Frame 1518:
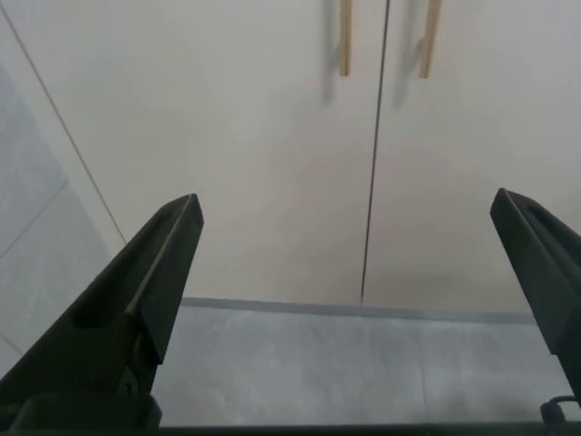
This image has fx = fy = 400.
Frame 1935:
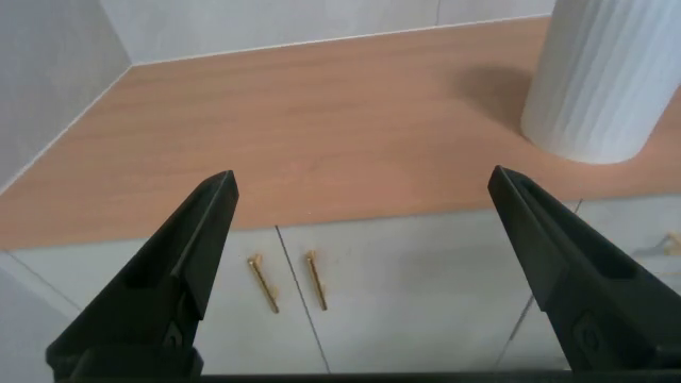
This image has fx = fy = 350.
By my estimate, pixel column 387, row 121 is 57.2 centimeters from the camera.
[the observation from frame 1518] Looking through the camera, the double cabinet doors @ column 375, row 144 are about 50.6 centimeters away.
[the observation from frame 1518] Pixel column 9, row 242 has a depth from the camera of 52.0 centimeters.
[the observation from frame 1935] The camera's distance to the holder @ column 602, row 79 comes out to 37.7 centimeters.
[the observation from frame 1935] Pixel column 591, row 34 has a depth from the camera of 36.3 centimeters.
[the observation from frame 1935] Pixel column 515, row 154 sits 47.9 centimeters from the camera.
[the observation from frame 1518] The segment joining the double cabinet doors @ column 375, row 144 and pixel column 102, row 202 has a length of 43.5 centimeters.
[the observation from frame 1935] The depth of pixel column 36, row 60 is 62.8 centimeters.
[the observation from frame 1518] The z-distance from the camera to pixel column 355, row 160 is 52.5 centimeters.
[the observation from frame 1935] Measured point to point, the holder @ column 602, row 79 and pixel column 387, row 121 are 28.6 centimeters apart.
